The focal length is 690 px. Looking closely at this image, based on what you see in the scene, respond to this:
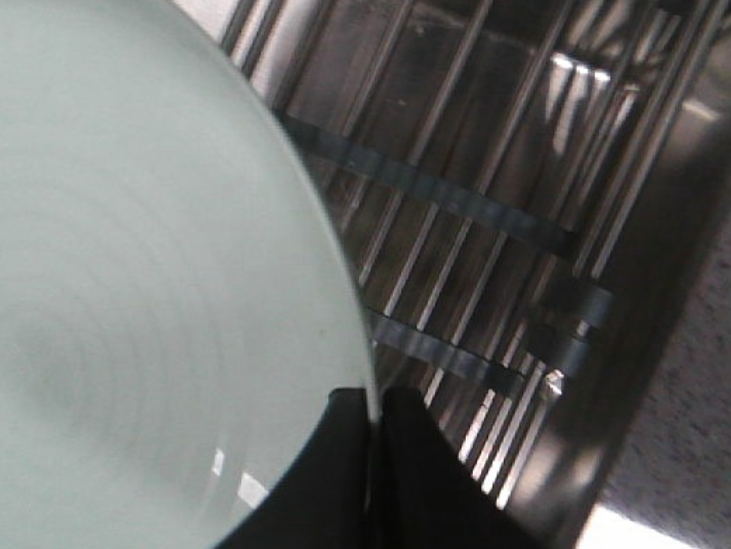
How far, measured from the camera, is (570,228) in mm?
308

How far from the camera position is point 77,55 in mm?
149

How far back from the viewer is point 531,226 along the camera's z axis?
0.31 m

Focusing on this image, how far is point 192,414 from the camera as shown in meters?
0.15

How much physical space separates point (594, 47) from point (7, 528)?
0.29 metres

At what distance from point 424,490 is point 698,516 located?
0.20 m

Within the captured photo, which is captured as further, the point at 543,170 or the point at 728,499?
the point at 543,170

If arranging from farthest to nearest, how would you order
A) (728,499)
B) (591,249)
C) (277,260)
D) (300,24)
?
(300,24)
(591,249)
(728,499)
(277,260)

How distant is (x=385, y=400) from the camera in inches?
4.30

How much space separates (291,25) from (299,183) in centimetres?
21.4

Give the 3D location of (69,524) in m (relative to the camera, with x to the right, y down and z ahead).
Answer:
(-0.068, 0.058, 0.162)

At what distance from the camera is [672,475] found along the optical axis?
24.2 cm

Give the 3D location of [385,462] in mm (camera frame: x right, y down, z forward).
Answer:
(3, 27, 100)

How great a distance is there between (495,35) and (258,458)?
0.790 ft

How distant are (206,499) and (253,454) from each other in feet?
0.05

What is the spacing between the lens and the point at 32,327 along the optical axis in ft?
0.53

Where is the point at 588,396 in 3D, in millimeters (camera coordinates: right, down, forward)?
(84, 46, 260)

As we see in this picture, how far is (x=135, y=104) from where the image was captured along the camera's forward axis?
14.6cm

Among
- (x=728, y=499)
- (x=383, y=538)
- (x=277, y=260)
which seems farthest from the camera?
(x=728, y=499)

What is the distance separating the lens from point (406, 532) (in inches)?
2.94

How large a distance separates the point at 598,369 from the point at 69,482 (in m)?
0.19

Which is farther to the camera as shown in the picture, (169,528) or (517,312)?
(517,312)

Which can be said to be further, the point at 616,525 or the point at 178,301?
the point at 616,525
